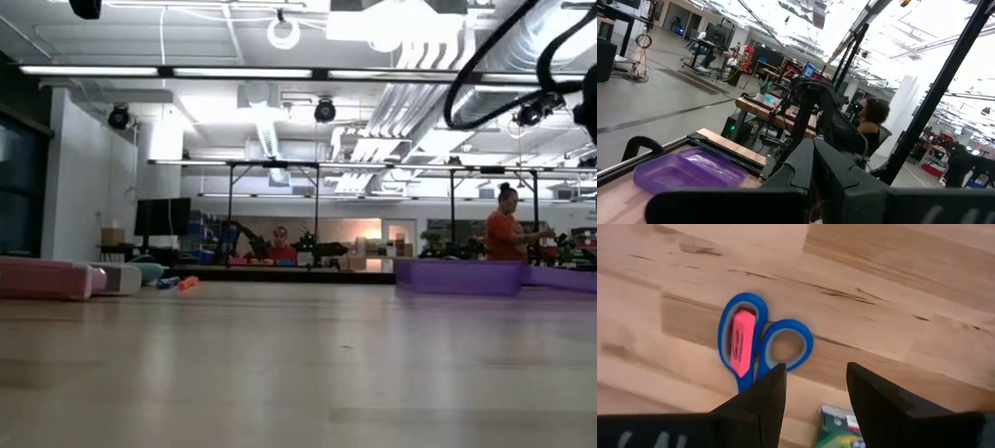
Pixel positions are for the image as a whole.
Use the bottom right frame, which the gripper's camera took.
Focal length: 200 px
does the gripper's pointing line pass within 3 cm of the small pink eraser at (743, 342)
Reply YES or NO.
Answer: NO.
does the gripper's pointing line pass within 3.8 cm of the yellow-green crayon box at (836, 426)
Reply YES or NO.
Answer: NO.
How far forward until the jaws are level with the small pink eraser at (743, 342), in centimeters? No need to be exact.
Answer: 5 cm.
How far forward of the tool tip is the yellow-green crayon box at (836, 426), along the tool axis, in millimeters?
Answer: 48 mm.
